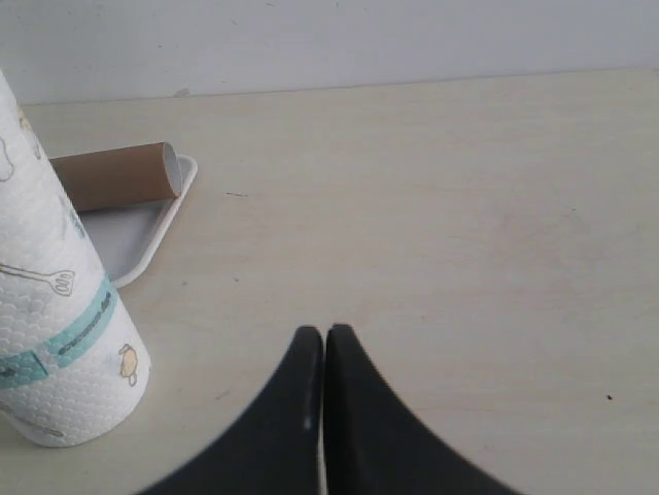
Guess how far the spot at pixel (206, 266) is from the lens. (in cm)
It's 39.0 centimeters away.

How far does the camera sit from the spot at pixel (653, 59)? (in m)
That's 0.605 meters.

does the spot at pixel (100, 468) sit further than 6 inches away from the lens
Yes.

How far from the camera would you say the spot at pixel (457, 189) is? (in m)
0.442 meters, roughly.

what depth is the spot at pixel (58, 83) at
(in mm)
The depth is 673 millimeters.

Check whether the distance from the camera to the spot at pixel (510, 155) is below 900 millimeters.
Yes.

